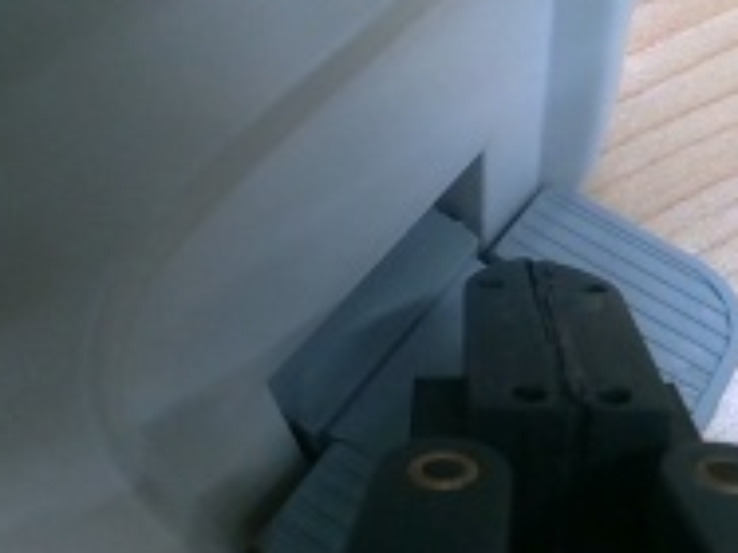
Q1. Could you tell me how far apart the point at (479,96) and the point at (507,535) really are? Use millimeters. Answer in a sentence.
A1. The Euclidean distance from the point at (479,96) to the point at (507,535) measures 54 millimeters.

Q2. Tell me if the point at (664,404) is nearer to the camera than 60 millimeters.
A2. no

Q3. The point at (436,456) — depth? Use millimeters. Answer in a sentence.
A3. Relative to the camera, the point at (436,456) sits at a depth of 70 millimeters.

Q4. Using depth, how far is the point at (605,286) from the point at (664,404)? Use millimeters. Answer in a sentence.
A4. The point at (605,286) and the point at (664,404) sit about 22 millimeters from each other.

Q5. Estimate how far from the lens the point at (605,286) is. Use millimeters. Answer in a sentence.
A5. The distance between the lens and the point at (605,286) is 92 millimeters.

Q6. Along the viewing direction, how far away is the point at (507,535)? Use millimeters. Answer in a sentence.
A6. Judging by eye, the point at (507,535) is 61 millimeters from the camera.

Q7. please estimate depth for the point at (479,96)
Use millimeters. Answer in a sentence.
A7. In this image, the depth of the point at (479,96) is roughly 98 millimeters.

Q8. Is the point at (653,396) farther from the camera than the point at (593,183), or is it the other way around? Answer in a sentence.
A8. Comparing the point at (653,396) with the point at (593,183), the object at greater depth is the point at (593,183).

